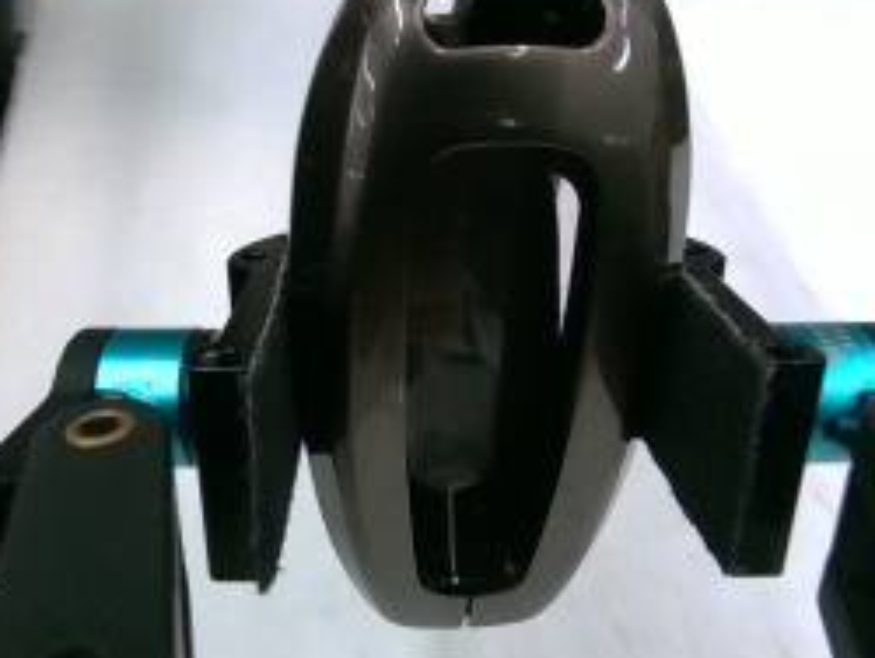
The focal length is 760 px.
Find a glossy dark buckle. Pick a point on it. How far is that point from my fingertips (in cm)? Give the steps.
Where the fingertips would meet: pixel (447, 306), depth ~ 11.2 cm
Glossy dark buckle: pixel (467, 355), depth ~ 9.0 cm
Ahead = object depth - fingertip depth = 9.0 - 11.2 = -2.2 cm
Right of the fingertips ~ 0.1 cm
Down from the fingertips ~ 0.4 cm
Total distance = sqrt(ahead**2 + right**2 + down**2) = sqrt((-2.2)**2 + 0.1**2 + 0.4**2) = 2.2 cm
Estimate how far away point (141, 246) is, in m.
0.29
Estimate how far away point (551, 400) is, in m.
0.09
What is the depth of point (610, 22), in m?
0.07
